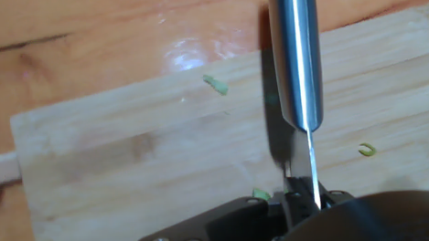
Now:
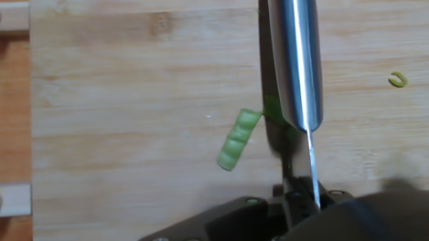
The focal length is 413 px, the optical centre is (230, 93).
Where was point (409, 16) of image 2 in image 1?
[364, 89]
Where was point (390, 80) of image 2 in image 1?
[360, 151]
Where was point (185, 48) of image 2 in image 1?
[169, 163]
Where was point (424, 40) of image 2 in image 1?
[382, 107]
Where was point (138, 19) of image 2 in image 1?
[120, 145]
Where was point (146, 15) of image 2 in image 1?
[127, 140]
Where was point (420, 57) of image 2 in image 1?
[382, 123]
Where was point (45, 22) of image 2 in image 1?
[34, 167]
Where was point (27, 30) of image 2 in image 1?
[20, 178]
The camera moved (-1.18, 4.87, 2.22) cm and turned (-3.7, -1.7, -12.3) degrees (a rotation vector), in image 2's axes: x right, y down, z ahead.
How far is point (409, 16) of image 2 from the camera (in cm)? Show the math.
Same point in image 1: (364, 89)
Lens distortion: small
With the camera's turn undone = (364, 89) rotated by (3.7, 1.7, 12.3) degrees = (378, 93)
Parallax in y = 93 - 16 = 77 px
Pixels from centre = 93 - 93 = 0 px
Depth = (focal length * move down - pixels from centre * move ahead) / parallax = (413 * 4.87 - 0 * 2.22) / 77 = (2011.31 - 0) / 77 = 2011.31 / 77 = 26.1 cm
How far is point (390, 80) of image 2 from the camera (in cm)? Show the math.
Same point in image 1: (360, 151)
Lens distortion: small
With the camera's turn undone = (360, 151) rotated by (3.7, 1.7, 12.3) degrees = (360, 152)
Parallax in y = 152 - 80 = 72 px
Pixels from centre = 152 - 93 = 59 px
Depth = (focal length * move down - pixels from centre * move ahead) / parallax = (413 * 4.87 - 59 * 2.22) / 72 = (2011.31 - 130.98) / 72 = 1880.33 / 72 = 26.1 cm
